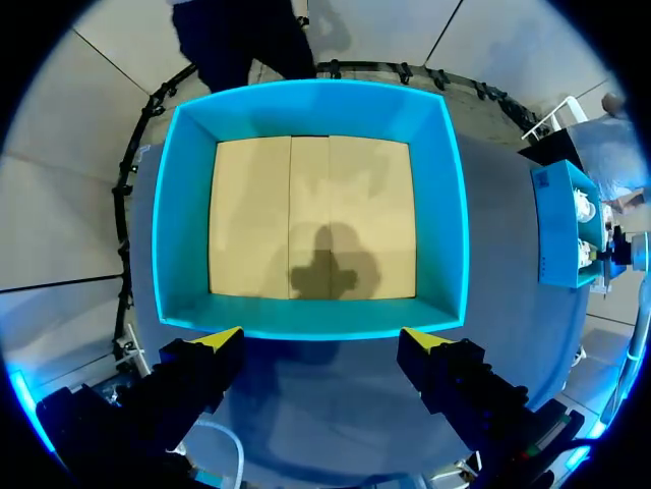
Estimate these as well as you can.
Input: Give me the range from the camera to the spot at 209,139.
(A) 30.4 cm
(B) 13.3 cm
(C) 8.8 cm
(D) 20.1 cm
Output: A
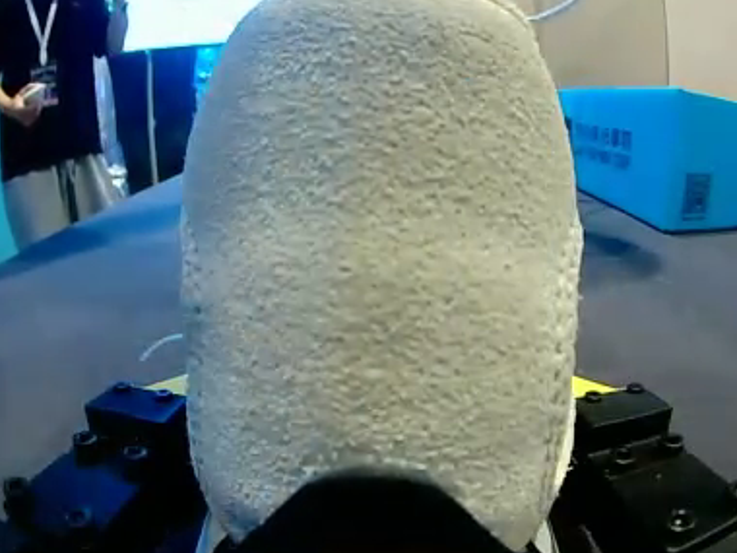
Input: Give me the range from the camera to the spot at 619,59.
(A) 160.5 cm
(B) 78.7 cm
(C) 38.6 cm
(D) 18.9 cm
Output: A
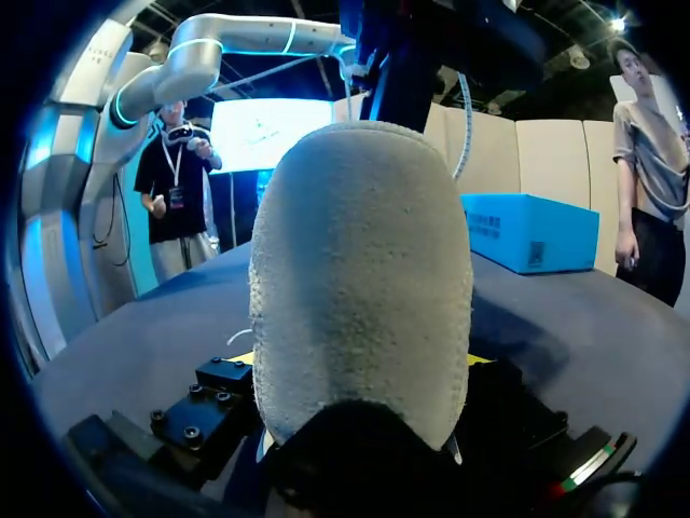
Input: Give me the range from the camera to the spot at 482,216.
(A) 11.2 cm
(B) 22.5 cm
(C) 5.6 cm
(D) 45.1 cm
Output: D
